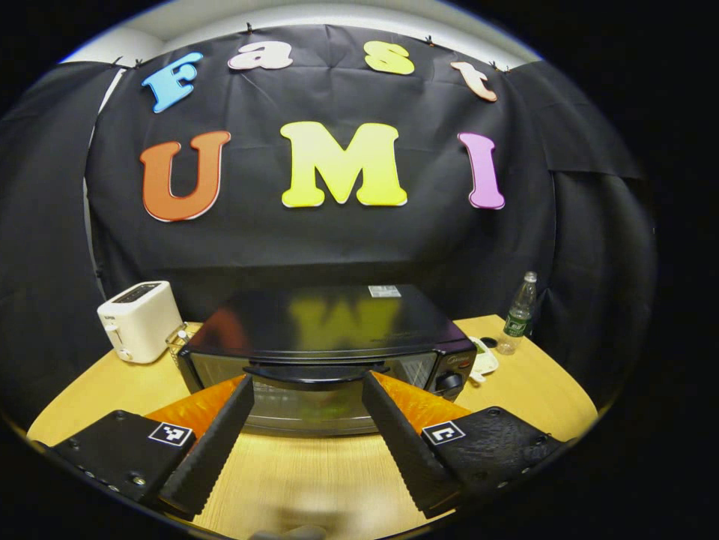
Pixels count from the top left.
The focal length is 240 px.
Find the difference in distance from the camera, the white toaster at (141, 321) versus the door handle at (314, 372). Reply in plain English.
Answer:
The range offset of the white toaster at (141, 321) beyond the door handle at (314, 372) is 13.3 cm.
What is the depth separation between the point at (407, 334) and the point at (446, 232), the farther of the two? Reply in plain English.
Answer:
From the camera, the point at (446, 232) is more distant than the point at (407, 334) by 39.3 cm.
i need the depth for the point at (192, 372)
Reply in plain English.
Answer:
By my estimate, the point at (192, 372) is 17.8 cm from the camera.
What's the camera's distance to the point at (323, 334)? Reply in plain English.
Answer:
The point at (323, 334) has a depth from the camera of 23.5 cm.
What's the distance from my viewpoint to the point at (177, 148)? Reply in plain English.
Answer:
The point at (177, 148) appears at a camera distance of 43.7 cm.
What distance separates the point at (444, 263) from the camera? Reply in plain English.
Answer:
The camera's distance to the point at (444, 263) comes out to 64.8 cm.
